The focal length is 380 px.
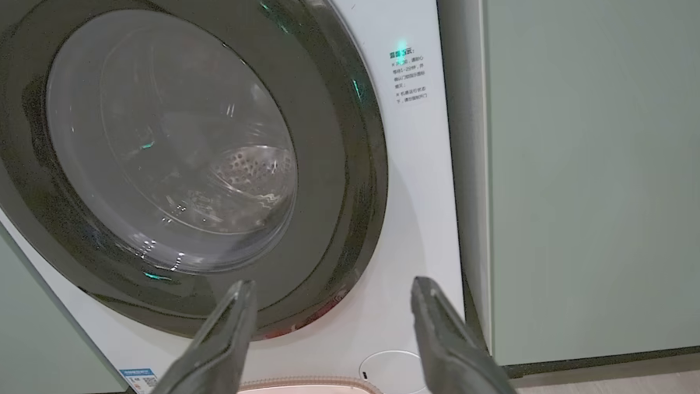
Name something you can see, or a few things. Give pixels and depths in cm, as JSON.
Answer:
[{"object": "door", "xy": [176, 150], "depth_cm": 44.9}]

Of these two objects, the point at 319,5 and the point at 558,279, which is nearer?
the point at 319,5

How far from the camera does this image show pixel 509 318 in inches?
20.09

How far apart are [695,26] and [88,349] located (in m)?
0.898

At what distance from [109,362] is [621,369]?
0.863 meters

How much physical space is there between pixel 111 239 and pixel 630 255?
0.648 metres

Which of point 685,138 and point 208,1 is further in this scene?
point 685,138

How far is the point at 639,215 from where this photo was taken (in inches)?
17.02

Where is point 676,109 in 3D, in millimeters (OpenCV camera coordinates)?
(313, -84, 379)

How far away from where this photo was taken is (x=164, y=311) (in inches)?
19.30

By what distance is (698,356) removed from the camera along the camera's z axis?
1.949ft

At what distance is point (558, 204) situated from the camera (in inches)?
16.94

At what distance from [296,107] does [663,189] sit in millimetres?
395

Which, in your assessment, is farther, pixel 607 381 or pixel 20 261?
pixel 607 381

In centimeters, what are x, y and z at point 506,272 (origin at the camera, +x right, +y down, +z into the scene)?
(19.4, 9.6, 47.6)

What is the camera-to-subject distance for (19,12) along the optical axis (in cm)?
35.0

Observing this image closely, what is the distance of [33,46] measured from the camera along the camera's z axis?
0.373m

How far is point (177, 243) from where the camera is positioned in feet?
1.688
